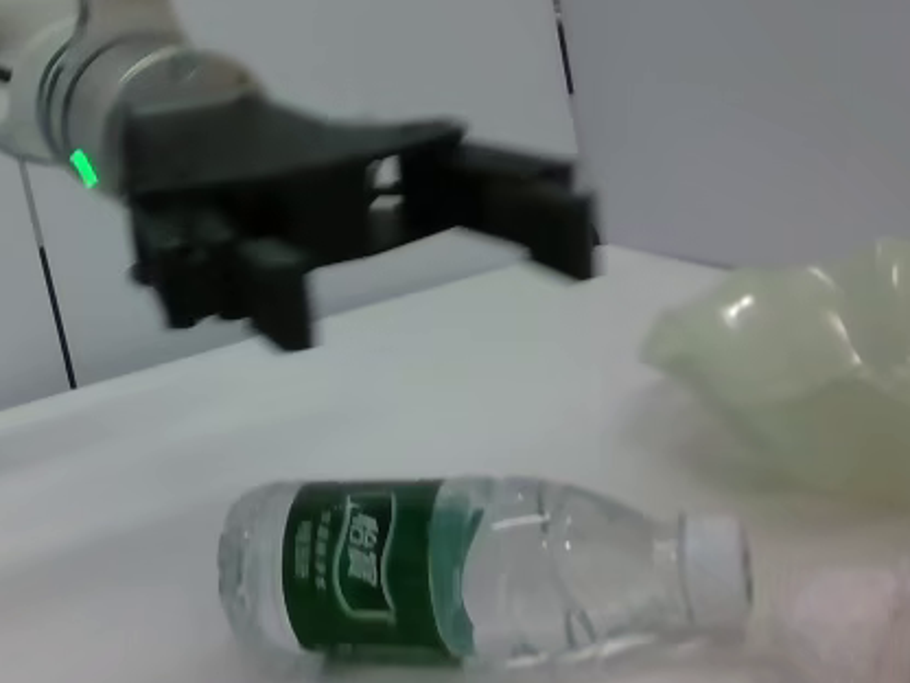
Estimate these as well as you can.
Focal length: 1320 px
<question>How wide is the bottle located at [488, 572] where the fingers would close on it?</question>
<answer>~0.060 metres</answer>
